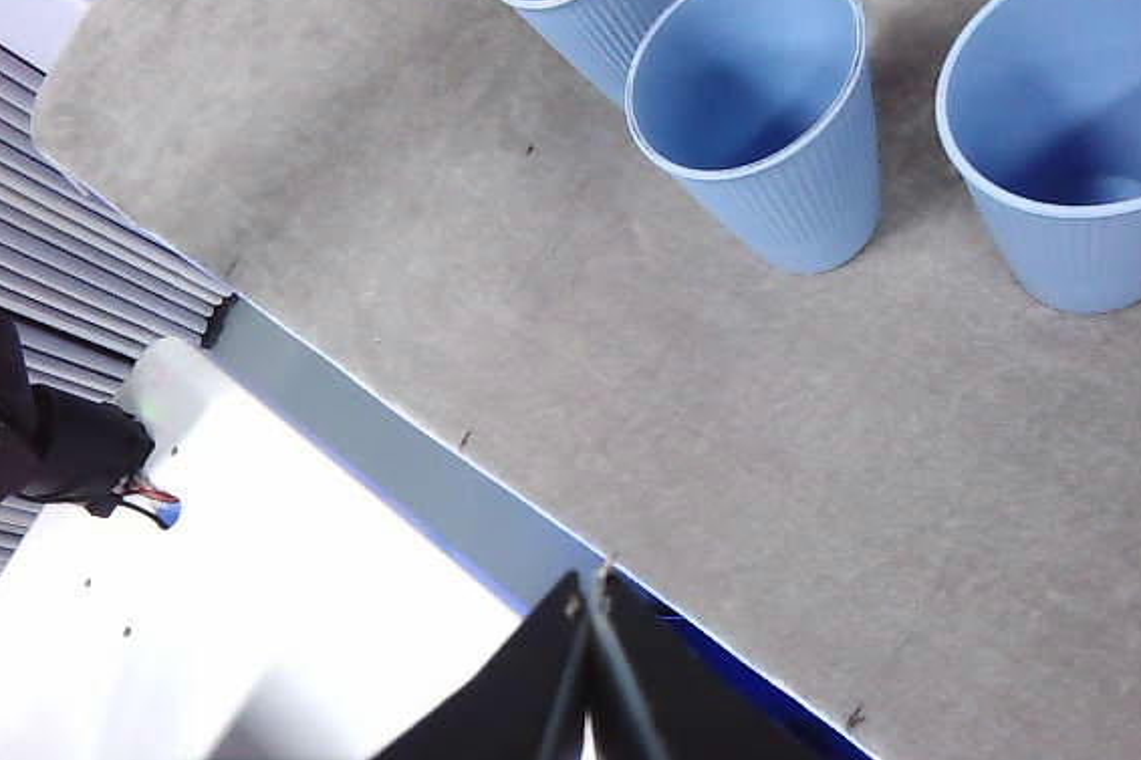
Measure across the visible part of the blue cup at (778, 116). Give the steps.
Physical size: about 7.9 cm
Edges: (632, 132), (871, 106)
Size in the image = sqrt((871 - 632)^2 + (132 - 106)^2) = 240 px
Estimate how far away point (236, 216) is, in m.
0.58
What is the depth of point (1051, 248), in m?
0.28
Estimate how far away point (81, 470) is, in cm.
51.2
